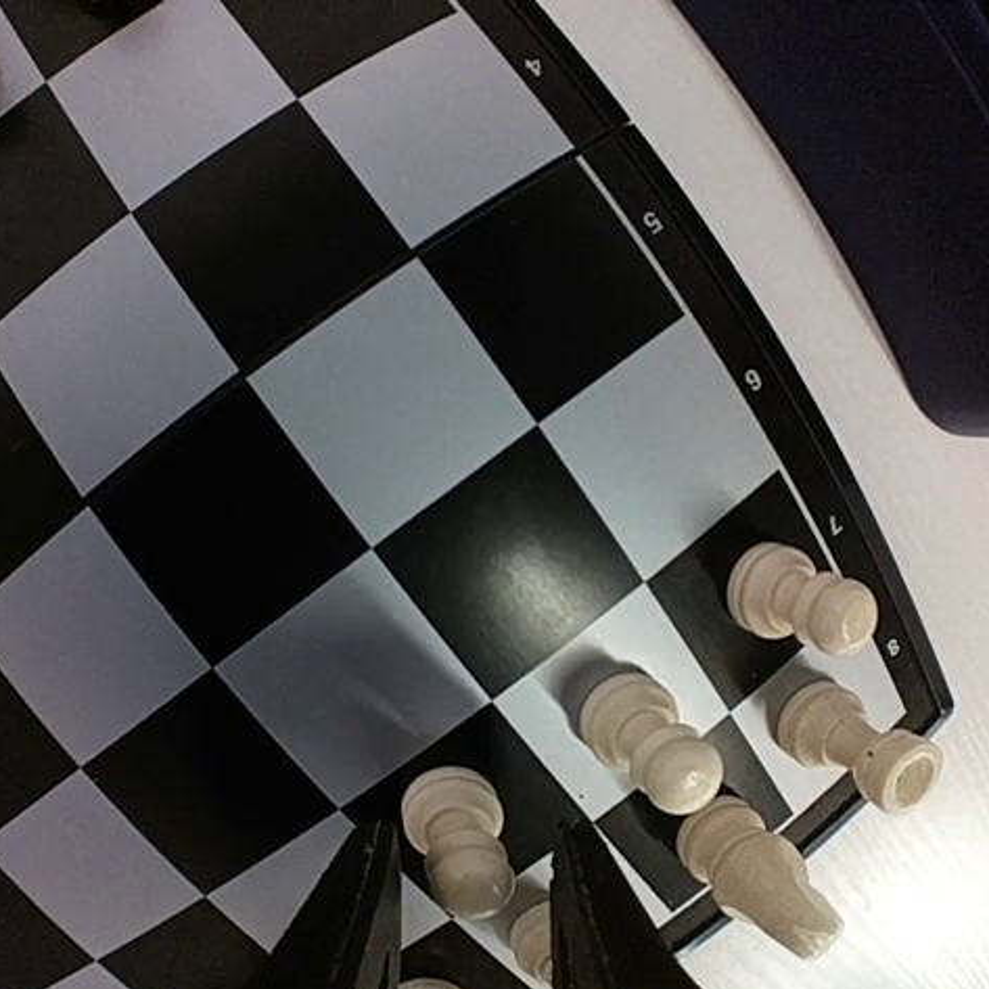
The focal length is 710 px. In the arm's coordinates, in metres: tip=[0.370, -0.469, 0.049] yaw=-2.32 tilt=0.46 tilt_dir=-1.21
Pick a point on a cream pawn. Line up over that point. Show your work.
Cream pawn: at (458, 837)
Where the gripper would land: (471, 858)
Offset right in the picture ~ -0.001 m
Offset up in the picture ~ 0.002 m
Picture right, in the arm's axes = (cos(yaw), sin(yaw)) = (cos(-2.32), sin(-2.32)) = (-0.681, -0.732)
Picture up, in the arm's axes = (-sin(yaw), cos(yaw)) = (0.732, -0.681)
Move = offset right * picture right + offset up * picture up = -0.001 * (-0.681, -0.732) + 0.002 * (0.732, -0.681) = (0.002, -0.001) m
Target = tip + move = (0.370, -0.469) + (0.002, -0.001) = (0.372, -0.470) m
Length of the move = sqrt(0.002**2 + (-0.001)**2) = 0.002 m
Lined up to begin with (within 0.02 m)? 0.002 < 0.02, so yes
